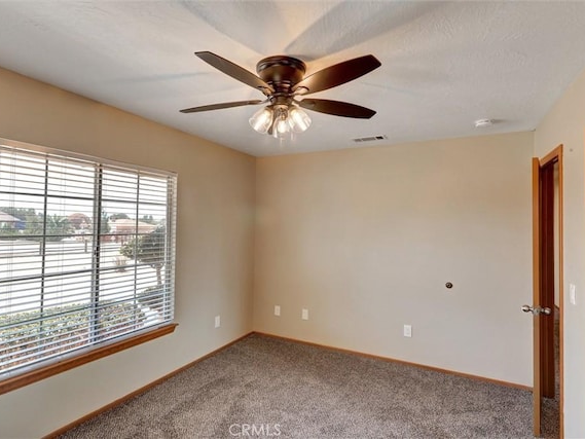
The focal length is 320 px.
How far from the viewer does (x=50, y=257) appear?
6.84 ft

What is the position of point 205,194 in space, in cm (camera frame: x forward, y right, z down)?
(339, -95, -27)

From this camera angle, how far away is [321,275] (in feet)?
12.7

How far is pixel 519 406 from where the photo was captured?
2.68m

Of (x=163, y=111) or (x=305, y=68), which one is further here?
(x=163, y=111)

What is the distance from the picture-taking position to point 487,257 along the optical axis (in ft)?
10.2

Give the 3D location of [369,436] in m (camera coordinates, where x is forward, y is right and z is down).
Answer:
(2.26, 0.54, 1.52)

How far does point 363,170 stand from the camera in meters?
3.66

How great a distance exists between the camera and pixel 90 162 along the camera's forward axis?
7.61 feet

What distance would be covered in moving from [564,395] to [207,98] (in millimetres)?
2997

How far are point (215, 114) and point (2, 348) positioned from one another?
6.91 feet

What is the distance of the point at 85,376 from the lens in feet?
7.45

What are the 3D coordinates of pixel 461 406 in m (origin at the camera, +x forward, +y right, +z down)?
(2.65, 1.37, 1.53)

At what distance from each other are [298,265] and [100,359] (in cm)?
229

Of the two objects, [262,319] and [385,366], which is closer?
[385,366]

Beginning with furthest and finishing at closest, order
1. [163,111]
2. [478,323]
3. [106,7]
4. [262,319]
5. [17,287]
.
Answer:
[262,319], [478,323], [163,111], [17,287], [106,7]

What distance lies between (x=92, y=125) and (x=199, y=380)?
237cm

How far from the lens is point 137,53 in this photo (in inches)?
64.8

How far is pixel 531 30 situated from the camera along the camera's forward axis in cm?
147

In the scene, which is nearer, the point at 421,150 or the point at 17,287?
the point at 17,287

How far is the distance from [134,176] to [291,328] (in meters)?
2.58

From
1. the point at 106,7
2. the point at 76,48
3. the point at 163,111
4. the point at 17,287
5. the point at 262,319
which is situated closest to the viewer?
the point at 106,7

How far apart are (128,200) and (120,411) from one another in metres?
1.65
